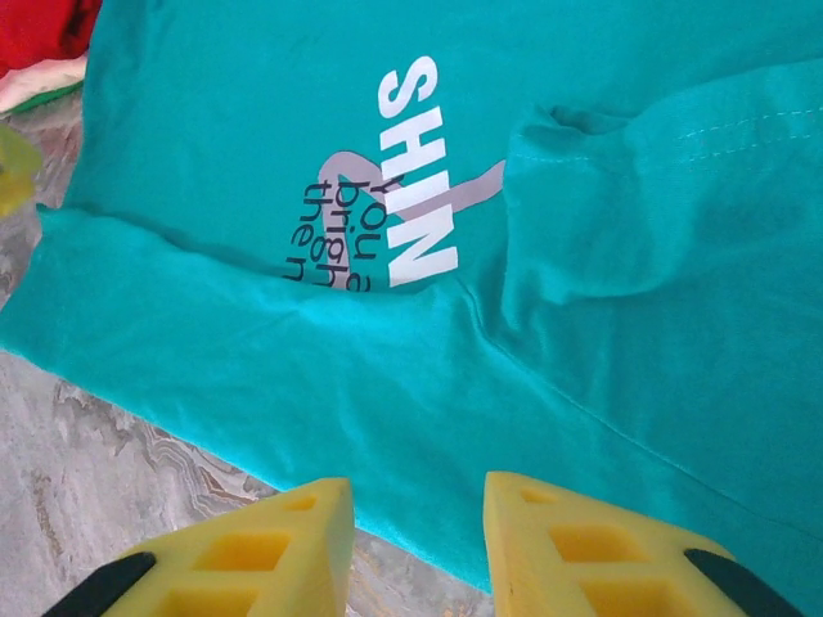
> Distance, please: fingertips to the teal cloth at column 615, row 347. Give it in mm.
91 mm.
